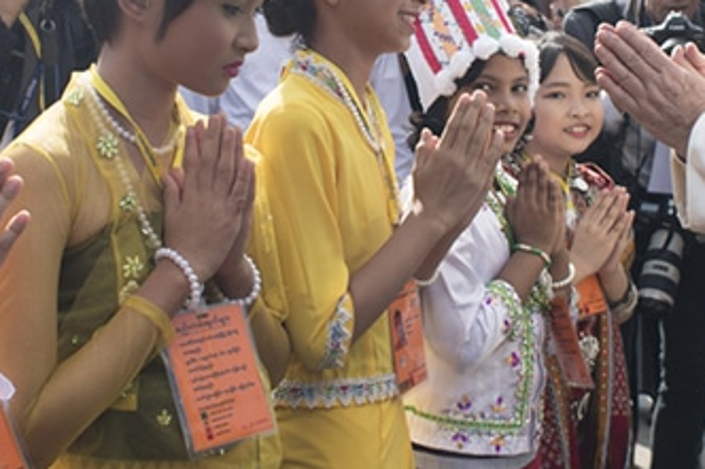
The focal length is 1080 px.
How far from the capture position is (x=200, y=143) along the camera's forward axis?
1.81m

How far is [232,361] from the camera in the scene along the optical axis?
74.6 inches

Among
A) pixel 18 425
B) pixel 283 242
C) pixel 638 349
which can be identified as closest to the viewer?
pixel 18 425

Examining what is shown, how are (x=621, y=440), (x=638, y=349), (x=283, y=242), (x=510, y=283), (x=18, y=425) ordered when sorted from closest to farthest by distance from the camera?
(x=18, y=425), (x=283, y=242), (x=510, y=283), (x=621, y=440), (x=638, y=349)

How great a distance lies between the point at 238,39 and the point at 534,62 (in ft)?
4.28

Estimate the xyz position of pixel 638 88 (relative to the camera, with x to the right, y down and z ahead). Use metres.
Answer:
(0.66, -0.34, 2.48)

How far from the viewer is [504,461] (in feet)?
9.13

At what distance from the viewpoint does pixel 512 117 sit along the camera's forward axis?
9.75 ft

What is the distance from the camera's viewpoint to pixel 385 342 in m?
2.35

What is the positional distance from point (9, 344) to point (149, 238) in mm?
302

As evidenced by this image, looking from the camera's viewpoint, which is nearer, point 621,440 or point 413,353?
point 413,353

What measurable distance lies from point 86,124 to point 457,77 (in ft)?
4.49

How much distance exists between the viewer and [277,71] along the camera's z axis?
3949mm

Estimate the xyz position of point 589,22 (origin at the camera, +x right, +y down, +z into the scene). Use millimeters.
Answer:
(1053, -945, 4756)

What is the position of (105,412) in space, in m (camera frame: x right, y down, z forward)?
(-0.42, 0.30, 1.88)

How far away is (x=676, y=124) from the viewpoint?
245 cm

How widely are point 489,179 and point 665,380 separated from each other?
2.30m

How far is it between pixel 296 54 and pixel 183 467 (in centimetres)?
100

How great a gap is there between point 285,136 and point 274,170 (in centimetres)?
7

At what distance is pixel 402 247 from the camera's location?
7.28 feet

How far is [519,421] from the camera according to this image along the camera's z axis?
9.10 feet

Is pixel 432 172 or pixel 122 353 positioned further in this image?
pixel 432 172
